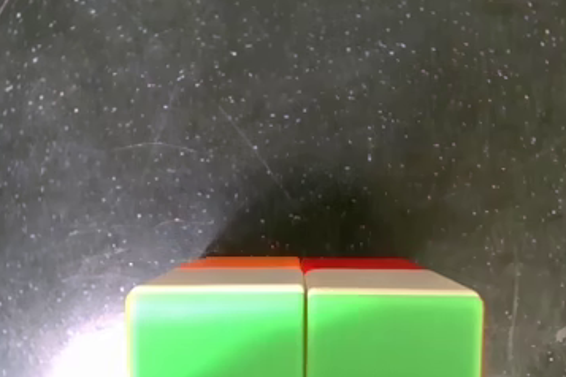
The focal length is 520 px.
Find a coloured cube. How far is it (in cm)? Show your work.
Location: (393, 317)
Edge pixels: (306, 365), (479, 368)
Size in pixels = √((479 - 306)² + (368 - 365)²) = 173 px
Real size ≈ 2.5 cm
Depth = focal length · real size / size in pixels = 520 · 2.5 / 173 = 7.5 cm
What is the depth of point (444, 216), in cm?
12.1
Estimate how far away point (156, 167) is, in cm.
12.1
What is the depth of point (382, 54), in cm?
11.9
